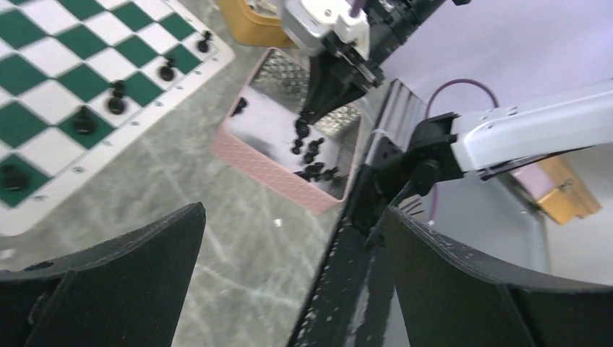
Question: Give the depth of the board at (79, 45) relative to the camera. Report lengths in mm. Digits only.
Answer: 330

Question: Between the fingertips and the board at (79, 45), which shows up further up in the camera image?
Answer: the board at (79, 45)

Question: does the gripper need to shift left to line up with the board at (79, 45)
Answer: yes

